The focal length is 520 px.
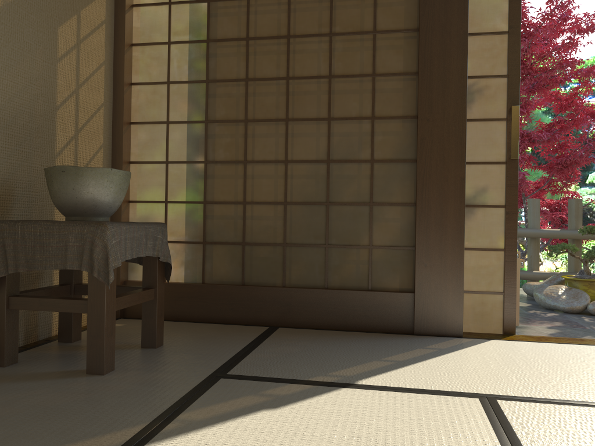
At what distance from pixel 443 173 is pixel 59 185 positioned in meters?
1.92

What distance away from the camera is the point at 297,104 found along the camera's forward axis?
3.08 metres

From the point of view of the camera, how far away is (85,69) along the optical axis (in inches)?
115

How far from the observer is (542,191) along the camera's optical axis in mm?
6447

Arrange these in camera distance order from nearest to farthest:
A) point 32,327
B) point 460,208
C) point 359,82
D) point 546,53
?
1. point 32,327
2. point 460,208
3. point 359,82
4. point 546,53

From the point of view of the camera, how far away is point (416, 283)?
2853 millimetres

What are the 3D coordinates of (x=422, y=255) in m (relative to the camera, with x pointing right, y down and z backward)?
(0.69, 0.18, -2.85)

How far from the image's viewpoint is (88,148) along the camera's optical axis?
2961mm

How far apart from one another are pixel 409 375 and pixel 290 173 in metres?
1.46

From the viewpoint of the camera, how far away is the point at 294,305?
9.93 ft

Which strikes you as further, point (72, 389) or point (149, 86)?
point (149, 86)

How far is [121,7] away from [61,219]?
140cm

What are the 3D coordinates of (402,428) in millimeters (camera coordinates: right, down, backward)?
(311, 606, -1521)

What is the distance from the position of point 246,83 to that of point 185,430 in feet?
7.22

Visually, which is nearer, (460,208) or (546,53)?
(460,208)

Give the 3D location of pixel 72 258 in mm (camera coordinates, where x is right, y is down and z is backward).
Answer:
(-872, 136, -1996)

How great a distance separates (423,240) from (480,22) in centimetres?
132

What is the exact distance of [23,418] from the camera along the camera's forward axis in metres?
1.54

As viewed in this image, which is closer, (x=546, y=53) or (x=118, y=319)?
(x=118, y=319)

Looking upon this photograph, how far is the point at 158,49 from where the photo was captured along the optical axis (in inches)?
128

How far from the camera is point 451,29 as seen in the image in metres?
2.83

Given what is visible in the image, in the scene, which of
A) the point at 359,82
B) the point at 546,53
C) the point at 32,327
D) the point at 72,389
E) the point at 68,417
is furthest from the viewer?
the point at 546,53

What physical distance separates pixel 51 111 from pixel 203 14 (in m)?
1.13
